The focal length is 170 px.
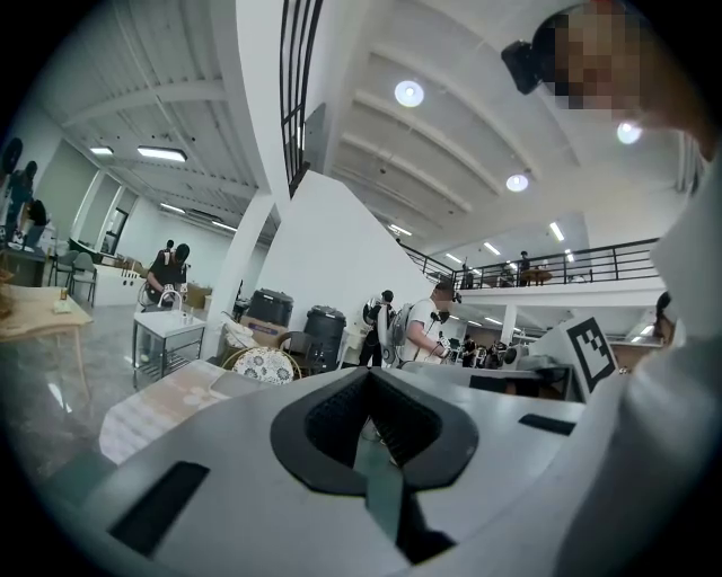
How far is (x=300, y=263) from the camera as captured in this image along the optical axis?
2954 mm

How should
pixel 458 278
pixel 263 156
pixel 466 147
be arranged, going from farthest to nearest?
pixel 458 278 → pixel 466 147 → pixel 263 156

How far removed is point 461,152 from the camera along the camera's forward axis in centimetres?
375.2

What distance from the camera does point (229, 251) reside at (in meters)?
1.82

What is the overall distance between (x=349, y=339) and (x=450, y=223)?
20.461 ft

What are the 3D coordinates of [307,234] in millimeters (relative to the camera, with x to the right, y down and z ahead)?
(-1040, -953, 3017)

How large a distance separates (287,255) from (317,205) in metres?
1.15

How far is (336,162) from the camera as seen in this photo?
515.1cm

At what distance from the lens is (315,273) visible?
3.02m

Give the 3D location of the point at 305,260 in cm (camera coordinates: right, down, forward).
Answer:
(-105.3, -45.5, 297.8)

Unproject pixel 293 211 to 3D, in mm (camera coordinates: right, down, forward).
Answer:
(-1325, -1431, 2970)

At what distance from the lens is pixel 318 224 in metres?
3.09

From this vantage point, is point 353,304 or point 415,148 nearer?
point 353,304

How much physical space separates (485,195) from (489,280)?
2991 millimetres

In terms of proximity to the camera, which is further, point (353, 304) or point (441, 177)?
point (441, 177)

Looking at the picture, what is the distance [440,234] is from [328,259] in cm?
555.0

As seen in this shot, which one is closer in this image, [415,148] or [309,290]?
[309,290]

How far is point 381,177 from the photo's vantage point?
5.38m

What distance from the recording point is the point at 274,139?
1357 mm

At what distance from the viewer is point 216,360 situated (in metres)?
1.66

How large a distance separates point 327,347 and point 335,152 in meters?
5.55

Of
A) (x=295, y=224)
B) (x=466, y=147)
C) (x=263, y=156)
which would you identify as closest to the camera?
(x=263, y=156)

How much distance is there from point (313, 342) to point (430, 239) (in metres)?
6.70
